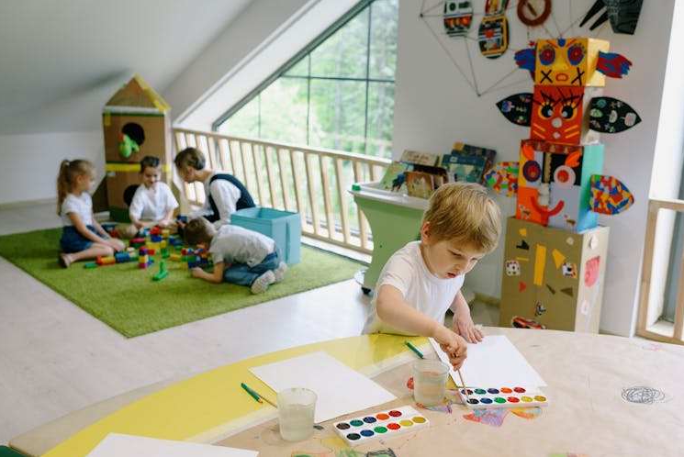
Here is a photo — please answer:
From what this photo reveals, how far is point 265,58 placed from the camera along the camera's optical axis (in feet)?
17.2

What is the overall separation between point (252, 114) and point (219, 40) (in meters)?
0.79

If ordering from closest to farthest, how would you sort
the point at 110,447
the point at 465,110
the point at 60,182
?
the point at 110,447, the point at 465,110, the point at 60,182

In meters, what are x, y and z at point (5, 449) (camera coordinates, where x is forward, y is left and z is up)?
(1.35, 0.71, -0.46)

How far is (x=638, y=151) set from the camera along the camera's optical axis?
113 inches

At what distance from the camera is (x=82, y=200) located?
427 cm

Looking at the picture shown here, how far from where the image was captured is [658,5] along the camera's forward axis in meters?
2.71

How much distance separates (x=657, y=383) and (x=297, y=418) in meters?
0.77

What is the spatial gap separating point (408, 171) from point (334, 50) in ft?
6.90

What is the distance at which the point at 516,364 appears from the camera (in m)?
1.42

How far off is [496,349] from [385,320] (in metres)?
0.27

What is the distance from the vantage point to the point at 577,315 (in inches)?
111

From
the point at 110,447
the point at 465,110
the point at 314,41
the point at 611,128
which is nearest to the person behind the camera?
the point at 110,447

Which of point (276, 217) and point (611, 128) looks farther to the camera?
point (276, 217)

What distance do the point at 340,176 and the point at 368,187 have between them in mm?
1014

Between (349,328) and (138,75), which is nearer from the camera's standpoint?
(349,328)

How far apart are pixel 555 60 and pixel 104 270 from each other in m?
2.89

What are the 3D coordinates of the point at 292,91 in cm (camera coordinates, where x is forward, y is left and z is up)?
(555, 43, 119)

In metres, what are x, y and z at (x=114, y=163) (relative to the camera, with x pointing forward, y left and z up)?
(5.21, 1.85, 0.53)

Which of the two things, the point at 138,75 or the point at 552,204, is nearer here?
the point at 552,204

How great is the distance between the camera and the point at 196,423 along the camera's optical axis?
1159 millimetres

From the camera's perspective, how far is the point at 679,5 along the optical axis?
2705 millimetres

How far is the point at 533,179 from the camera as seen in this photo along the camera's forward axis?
2.89m
